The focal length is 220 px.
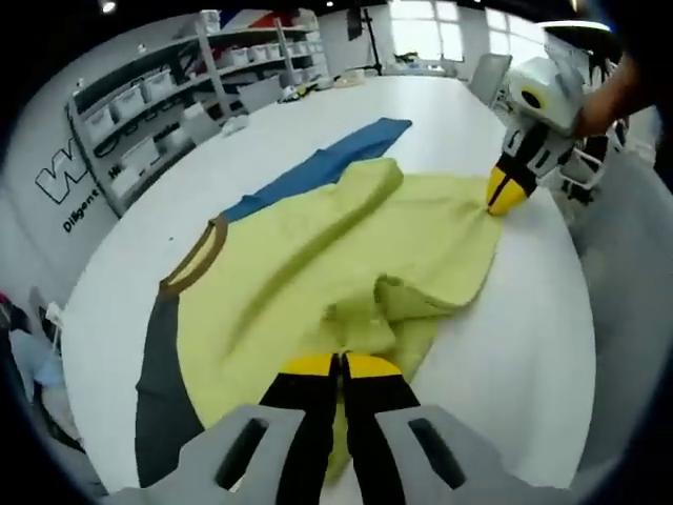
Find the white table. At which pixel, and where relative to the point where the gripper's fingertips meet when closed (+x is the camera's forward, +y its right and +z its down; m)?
(526,326), offset (0.002, 0.153, 0.010)

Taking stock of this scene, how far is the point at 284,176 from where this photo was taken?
342 millimetres

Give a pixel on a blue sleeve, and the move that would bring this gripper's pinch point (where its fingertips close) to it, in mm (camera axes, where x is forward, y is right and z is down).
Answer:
(326, 160), offset (223, -21, -200)

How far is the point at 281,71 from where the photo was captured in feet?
8.92

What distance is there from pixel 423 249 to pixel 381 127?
0.35m

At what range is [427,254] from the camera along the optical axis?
7.50 inches

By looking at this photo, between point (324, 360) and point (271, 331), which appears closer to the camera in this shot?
point (324, 360)

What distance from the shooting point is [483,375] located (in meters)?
0.12

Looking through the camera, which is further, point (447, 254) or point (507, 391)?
point (447, 254)

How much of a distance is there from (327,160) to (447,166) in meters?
0.19

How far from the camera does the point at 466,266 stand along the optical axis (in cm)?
17.2

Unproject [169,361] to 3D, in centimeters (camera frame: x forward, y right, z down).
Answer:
(15.2, -17.0, 10.9)

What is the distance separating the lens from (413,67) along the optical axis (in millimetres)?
2328

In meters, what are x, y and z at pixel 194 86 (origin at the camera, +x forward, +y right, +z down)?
(1.737, -1.825, -2.046)

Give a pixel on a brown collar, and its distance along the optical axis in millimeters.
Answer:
(195, 256), 250 millimeters

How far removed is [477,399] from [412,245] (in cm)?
14.5

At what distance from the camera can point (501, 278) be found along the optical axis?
0.526 ft

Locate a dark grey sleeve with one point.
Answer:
[156,368]

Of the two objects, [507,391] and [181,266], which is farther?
[181,266]

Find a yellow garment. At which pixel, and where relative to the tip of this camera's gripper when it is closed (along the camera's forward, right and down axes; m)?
(317, 274), offset (0.075, -0.019, -0.030)

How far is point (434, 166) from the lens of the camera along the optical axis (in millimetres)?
292

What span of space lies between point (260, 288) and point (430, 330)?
0.15 m
